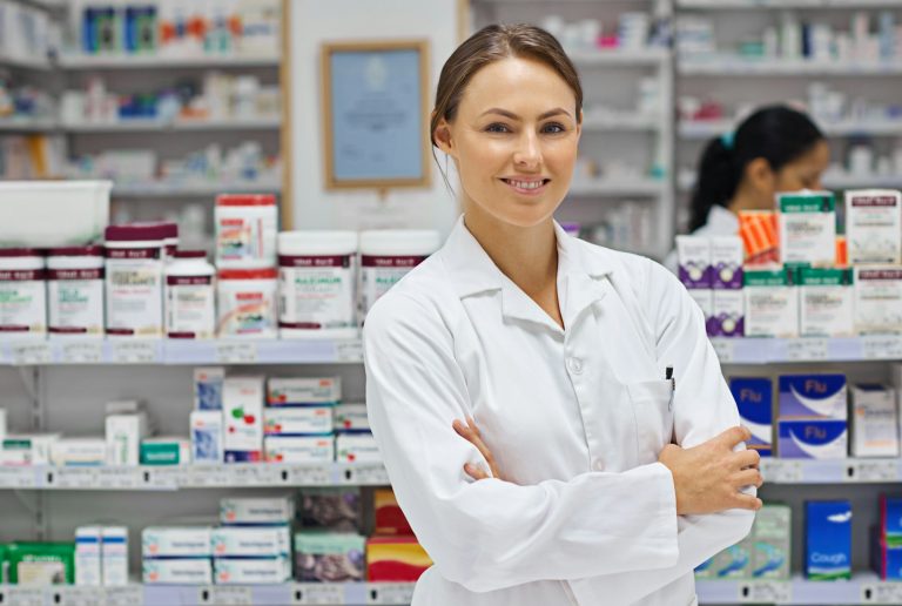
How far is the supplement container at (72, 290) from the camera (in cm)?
269.7
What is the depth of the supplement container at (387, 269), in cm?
264.5
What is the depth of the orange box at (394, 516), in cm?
278.7
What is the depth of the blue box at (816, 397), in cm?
273.0
